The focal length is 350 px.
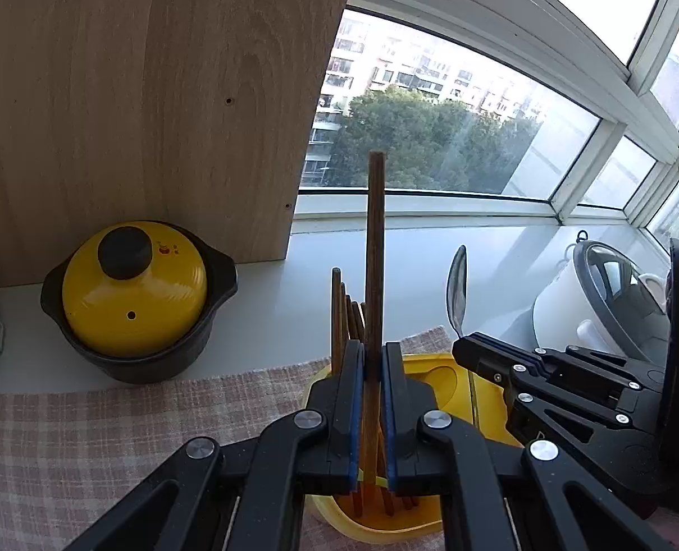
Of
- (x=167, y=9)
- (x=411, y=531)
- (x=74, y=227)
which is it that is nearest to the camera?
(x=411, y=531)

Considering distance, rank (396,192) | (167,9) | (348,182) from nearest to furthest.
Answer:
(167,9)
(348,182)
(396,192)

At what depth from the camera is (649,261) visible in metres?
0.927

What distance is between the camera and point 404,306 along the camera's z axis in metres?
0.457

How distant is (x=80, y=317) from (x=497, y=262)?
0.623 m

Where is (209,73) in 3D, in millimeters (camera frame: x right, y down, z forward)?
(-120, -178, 256)

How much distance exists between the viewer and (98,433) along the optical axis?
24.1cm

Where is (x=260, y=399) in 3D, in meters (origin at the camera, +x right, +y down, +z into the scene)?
(-0.078, 0.121, 0.318)

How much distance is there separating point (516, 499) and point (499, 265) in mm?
585

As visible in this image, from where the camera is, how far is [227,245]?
15.91 inches

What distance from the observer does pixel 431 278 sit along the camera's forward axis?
512 millimetres

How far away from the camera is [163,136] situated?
0.280 m

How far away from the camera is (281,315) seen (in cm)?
39.6

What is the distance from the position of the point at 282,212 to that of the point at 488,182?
484 mm

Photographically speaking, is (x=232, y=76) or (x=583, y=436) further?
(x=232, y=76)

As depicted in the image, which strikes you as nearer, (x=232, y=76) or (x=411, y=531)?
(x=411, y=531)

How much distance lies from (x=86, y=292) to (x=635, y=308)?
0.694m

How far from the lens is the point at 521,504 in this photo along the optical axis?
0.061m

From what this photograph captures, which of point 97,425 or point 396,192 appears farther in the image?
point 396,192

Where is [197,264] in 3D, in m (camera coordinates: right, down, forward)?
(-0.131, -0.009, 0.302)

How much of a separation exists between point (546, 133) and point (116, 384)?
0.857 metres

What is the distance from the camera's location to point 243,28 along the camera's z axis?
23.7cm

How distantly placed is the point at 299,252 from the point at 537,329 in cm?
35.5
